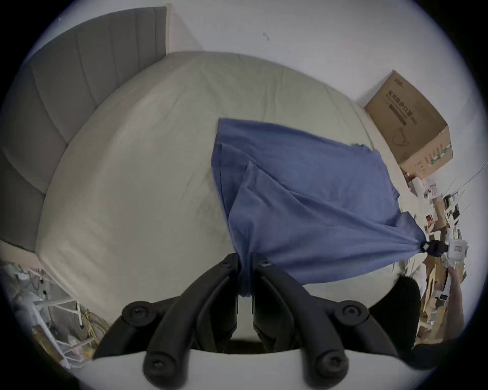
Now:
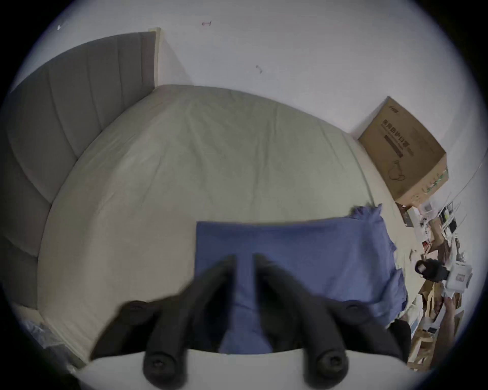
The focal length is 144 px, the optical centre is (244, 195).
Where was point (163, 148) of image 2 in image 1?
[182, 89]
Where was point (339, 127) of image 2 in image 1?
[345, 94]
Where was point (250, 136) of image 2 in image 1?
[258, 84]
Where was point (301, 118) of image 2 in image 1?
[307, 80]
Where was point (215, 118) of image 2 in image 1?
[227, 72]
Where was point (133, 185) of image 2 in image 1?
[156, 111]
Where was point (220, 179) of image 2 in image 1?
[233, 106]
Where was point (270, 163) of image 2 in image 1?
[277, 102]
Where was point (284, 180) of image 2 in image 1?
[289, 114]
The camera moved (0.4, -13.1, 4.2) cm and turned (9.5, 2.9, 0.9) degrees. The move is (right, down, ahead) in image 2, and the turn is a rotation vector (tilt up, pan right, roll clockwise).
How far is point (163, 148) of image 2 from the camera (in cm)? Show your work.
Match in image 1: (182, 89)
Lens distortion: too large to triangulate
Depth ≈ 31.6 cm
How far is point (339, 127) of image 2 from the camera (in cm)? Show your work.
Match in image 1: (345, 94)
Lens distortion: too large to triangulate
Depth ≈ 83.4 cm
